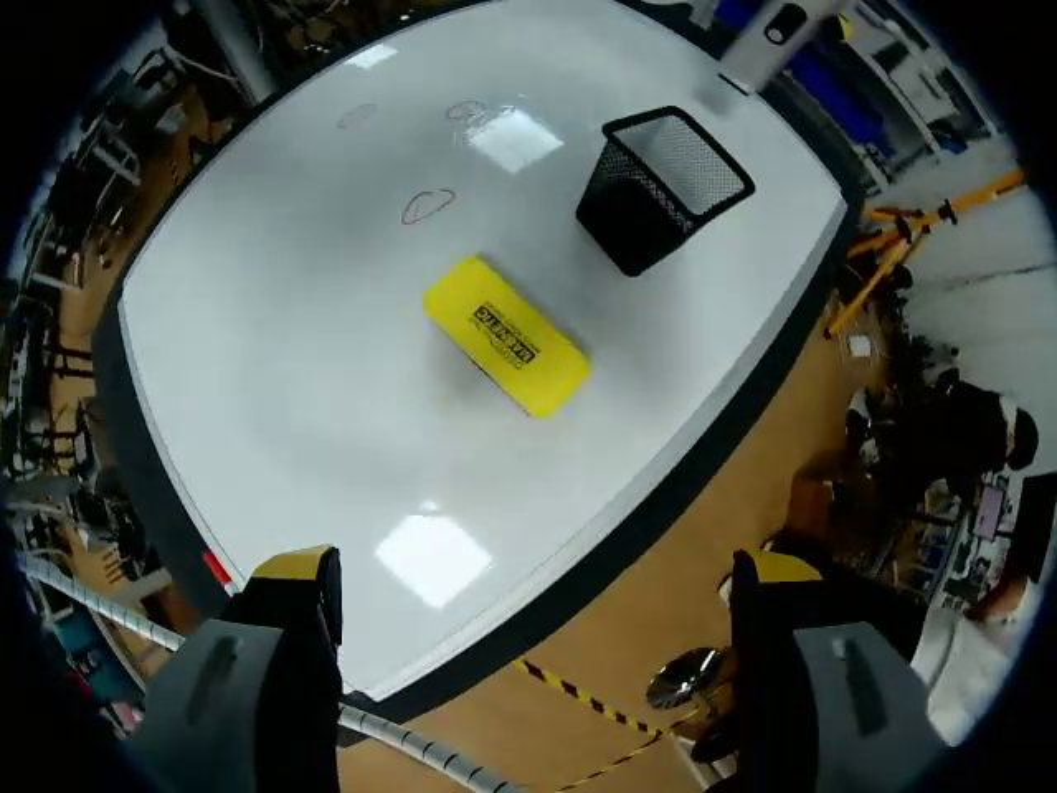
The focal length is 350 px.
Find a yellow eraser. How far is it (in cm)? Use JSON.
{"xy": [479, 309], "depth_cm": 20.7}
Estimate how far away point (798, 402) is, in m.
1.159
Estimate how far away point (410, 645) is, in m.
0.217
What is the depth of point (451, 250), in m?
0.230
